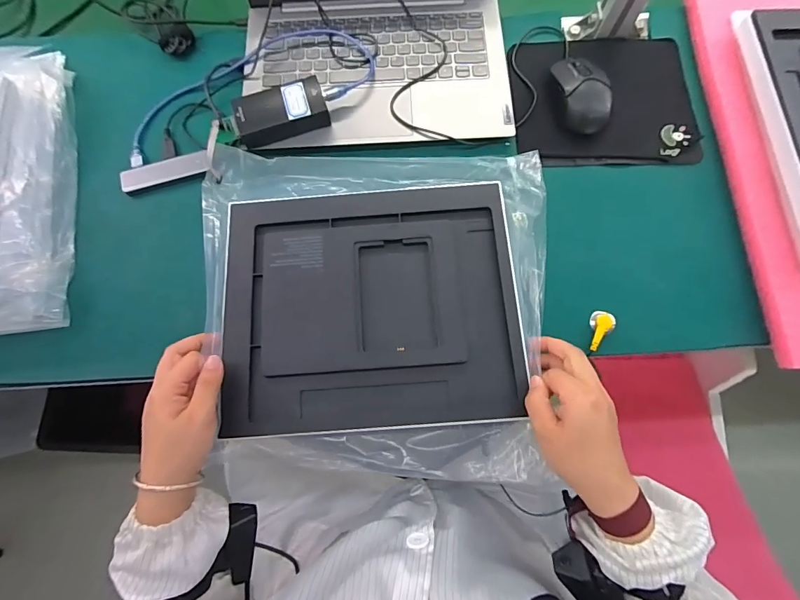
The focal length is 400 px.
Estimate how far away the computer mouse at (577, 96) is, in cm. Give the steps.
Endpoints: (581, 58), (581, 134)
Real span ≈ 9.1 cm
Span in pixels = 134 - 58 = 76 px
Distance from the camera = focal length · real span / span in pixels = 400 · 9.1 / 76 = 47.9 cm
